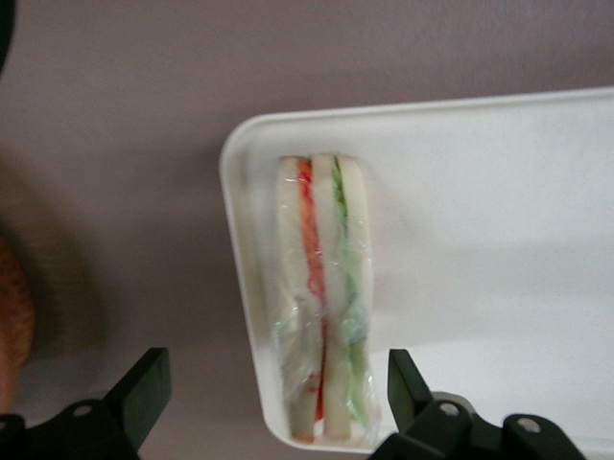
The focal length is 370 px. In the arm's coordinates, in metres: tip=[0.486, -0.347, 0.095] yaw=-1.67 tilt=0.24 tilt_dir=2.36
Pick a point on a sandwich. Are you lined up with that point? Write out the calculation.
Sandwich: pixel (325, 298)
Spot straight below the gripper: (297, 306)
Offset right in the picture ≈ 0.015 m
Offset up in the picture ≈ 0.004 m
Picture right, in the arm's axes = (cos(yaw), sin(yaw)) = (cos(-1.67), sin(-1.67)) = (-0.099, -0.995)
Picture up, in the arm's axes = (-sin(yaw), cos(yaw)) = (0.995, -0.099)
Move = offset right × picture right + offset up × picture up = 0.015 × (-0.099, -0.995) + 0.004 × (0.995, -0.099) = (0.002, -0.015) m
Target = tip + move = (0.486, -0.347) + (0.002, -0.015) = (0.488, -0.362) m
Distance to move = √(0.002² + (-0.015)²) = 0.015 m
Lined up (within 0.02 m)? 0.015 < 0.02, so yes
